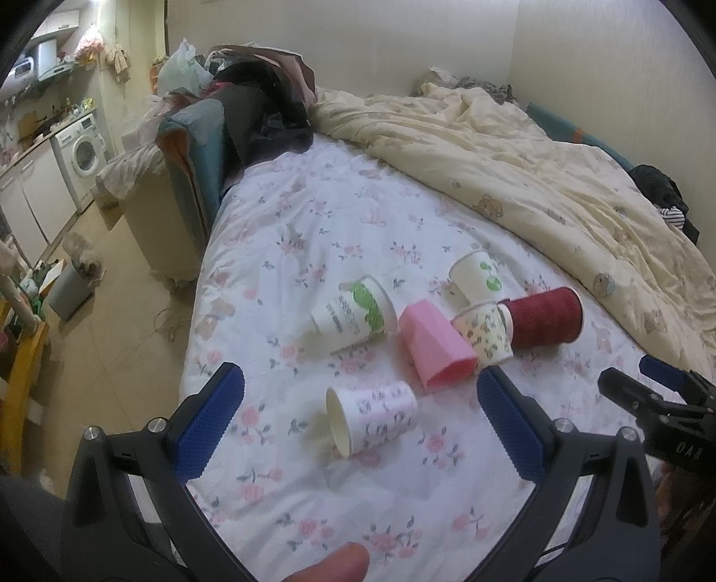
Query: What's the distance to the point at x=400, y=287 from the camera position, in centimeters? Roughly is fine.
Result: 40 centimeters.
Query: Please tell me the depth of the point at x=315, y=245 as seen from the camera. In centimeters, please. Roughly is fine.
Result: 44 centimeters.
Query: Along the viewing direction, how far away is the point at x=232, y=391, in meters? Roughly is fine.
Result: 0.10 meters.
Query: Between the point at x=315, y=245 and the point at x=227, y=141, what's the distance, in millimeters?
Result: 335 millimeters.
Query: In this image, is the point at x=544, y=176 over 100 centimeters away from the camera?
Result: No.
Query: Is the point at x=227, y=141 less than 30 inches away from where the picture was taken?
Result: Yes.
